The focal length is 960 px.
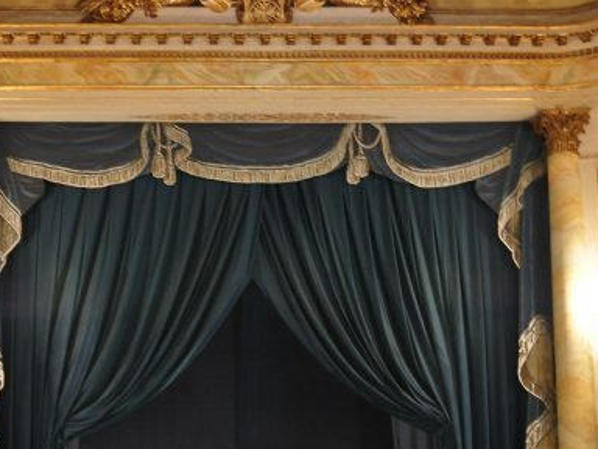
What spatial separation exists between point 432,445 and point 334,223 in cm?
351

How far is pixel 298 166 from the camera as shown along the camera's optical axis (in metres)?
8.50

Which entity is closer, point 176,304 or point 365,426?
point 176,304

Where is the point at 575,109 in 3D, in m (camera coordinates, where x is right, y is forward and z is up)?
(2.34, 8.42, 0.97)

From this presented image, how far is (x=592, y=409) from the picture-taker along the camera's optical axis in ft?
26.4

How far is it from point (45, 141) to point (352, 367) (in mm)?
3359

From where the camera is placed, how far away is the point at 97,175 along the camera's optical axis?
826 centimetres

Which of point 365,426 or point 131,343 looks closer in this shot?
point 131,343

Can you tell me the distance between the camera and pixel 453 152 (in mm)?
8659

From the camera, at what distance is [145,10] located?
8132 millimetres

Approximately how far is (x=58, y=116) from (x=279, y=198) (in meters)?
2.09

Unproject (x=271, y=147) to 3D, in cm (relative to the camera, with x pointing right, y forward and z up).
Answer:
(-24, 850, 68)

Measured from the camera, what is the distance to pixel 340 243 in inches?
341

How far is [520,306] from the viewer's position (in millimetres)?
8521

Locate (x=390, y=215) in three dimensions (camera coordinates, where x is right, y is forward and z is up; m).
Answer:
(0.81, 8.73, 0.07)

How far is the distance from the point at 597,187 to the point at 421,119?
160cm

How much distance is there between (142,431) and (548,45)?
6.66m

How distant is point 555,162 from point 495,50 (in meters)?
1.08

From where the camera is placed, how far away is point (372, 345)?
28.0ft

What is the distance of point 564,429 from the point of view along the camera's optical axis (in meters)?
8.04

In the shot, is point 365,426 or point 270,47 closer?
point 270,47
